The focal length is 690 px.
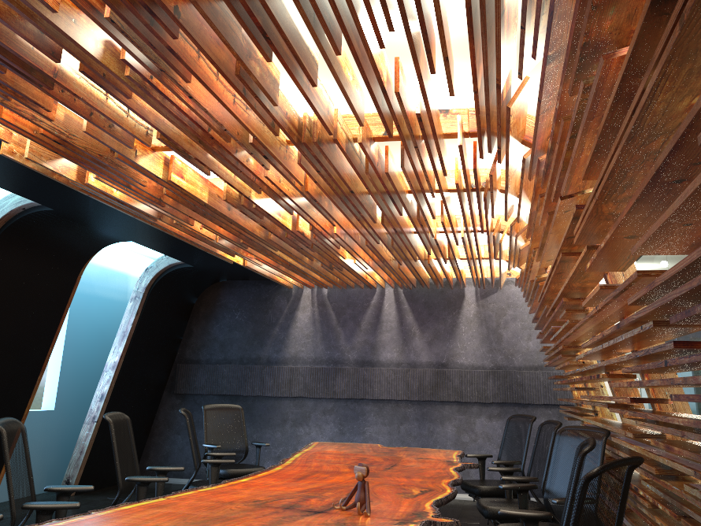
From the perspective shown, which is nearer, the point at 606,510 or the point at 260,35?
the point at 606,510

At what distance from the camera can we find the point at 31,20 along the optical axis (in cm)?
286

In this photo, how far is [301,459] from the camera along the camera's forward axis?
6.60m

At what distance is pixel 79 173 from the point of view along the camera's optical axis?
17.6 ft

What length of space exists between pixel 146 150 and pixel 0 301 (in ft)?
10.9

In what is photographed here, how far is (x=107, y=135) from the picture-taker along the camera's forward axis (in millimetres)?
4454

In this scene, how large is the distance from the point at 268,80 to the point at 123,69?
742 millimetres

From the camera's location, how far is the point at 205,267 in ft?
32.9

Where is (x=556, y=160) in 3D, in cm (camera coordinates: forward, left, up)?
(365, -110, 55)

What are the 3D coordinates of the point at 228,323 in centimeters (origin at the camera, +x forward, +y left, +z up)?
(1135, 196, -95)

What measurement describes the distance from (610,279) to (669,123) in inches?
90.6

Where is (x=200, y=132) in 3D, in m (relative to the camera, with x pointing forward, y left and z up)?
(4.23, 0.93, 0.81)

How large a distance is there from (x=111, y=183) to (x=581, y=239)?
11.8 feet

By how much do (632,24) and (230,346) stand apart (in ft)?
31.7

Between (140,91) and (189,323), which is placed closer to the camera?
(140,91)

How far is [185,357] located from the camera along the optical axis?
37.4ft

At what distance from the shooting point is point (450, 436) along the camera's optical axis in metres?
10.4

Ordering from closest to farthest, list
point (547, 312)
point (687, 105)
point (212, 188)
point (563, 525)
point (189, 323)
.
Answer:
point (687, 105)
point (563, 525)
point (212, 188)
point (547, 312)
point (189, 323)

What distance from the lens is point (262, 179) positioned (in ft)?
17.0

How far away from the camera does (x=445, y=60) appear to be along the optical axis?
10.3 ft

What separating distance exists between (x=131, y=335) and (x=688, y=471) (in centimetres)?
834

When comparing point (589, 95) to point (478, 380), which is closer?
point (589, 95)

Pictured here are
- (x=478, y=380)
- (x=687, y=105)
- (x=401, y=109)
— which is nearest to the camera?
(x=687, y=105)
